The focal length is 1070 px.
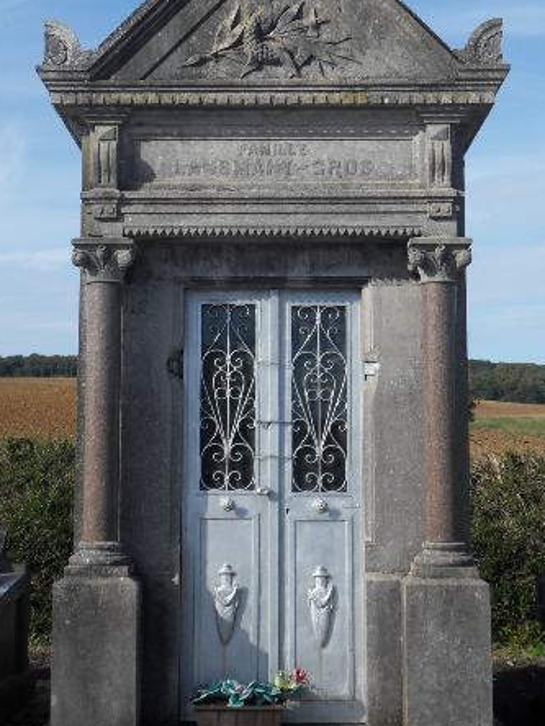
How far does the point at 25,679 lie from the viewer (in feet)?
27.9

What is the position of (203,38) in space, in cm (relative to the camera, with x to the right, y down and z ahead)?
(-41, -193, 626)

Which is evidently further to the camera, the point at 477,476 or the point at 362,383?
the point at 477,476

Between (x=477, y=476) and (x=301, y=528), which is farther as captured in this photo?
(x=477, y=476)

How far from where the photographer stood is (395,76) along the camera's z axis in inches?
245

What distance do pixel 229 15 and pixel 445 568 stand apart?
3.44 meters

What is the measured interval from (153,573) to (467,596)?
1797 millimetres

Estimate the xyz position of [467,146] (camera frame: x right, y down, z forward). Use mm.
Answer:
(1213, -1350, 6613)

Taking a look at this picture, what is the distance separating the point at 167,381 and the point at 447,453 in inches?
66.3

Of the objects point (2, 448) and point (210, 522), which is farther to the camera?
point (2, 448)

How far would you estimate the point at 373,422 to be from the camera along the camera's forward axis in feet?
20.8

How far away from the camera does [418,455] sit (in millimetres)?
6325

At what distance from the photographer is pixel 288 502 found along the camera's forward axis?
21.1 ft

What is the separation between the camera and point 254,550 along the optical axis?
21.1ft

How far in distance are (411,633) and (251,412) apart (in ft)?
5.11

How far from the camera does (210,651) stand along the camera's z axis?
6430 mm

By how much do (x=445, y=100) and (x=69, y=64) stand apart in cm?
220

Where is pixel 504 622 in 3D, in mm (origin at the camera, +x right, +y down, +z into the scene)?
(2248, 2500, 10599)

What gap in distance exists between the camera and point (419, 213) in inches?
244

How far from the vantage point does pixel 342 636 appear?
21.1 ft

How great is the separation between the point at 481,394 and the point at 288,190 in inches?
1560
